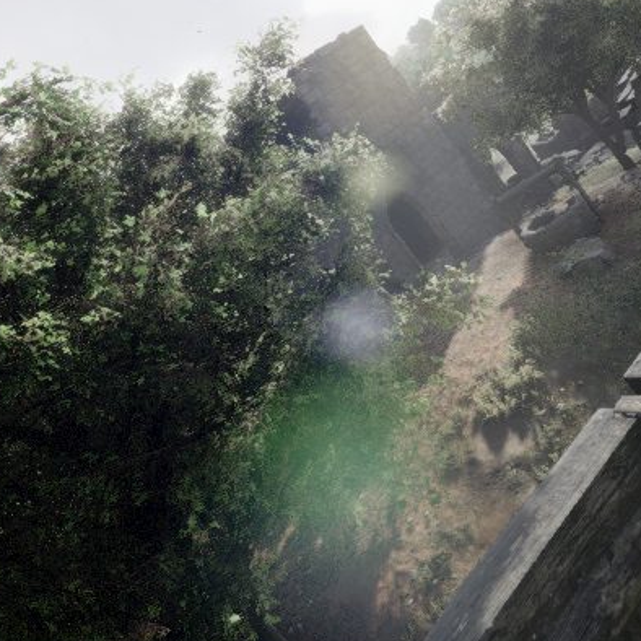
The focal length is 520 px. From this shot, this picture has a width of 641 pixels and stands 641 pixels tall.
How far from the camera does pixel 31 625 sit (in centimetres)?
409

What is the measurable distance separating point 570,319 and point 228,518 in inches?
276

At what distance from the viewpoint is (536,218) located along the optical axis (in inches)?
567

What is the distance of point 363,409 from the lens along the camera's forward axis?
364 cm

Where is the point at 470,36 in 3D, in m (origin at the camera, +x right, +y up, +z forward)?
(4.39, 8.27, 13.75)

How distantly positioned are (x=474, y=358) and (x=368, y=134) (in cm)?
1158

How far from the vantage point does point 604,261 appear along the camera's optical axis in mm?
10588

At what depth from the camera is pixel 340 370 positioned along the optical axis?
169 inches

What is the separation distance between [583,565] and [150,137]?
7.74m

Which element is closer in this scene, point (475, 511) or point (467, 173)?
point (475, 511)

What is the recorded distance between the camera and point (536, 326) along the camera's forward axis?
31.4 ft

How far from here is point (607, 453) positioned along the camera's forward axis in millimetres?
3444

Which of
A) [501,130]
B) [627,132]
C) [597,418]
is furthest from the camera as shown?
[627,132]

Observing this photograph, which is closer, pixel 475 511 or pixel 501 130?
pixel 475 511

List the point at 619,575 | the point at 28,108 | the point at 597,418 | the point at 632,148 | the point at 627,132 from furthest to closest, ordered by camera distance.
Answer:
1. the point at 627,132
2. the point at 632,148
3. the point at 28,108
4. the point at 597,418
5. the point at 619,575

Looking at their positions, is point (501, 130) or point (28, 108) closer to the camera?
point (28, 108)

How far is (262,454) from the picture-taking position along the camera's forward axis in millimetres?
4351

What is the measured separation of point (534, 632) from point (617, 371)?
20.5 ft

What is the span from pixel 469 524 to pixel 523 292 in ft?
19.3

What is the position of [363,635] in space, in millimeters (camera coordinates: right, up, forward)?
(620, -4003, 7456)

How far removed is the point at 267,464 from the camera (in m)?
4.38

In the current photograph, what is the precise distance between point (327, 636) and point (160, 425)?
4261mm

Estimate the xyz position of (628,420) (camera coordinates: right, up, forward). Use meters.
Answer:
(2.13, -0.67, 3.54)
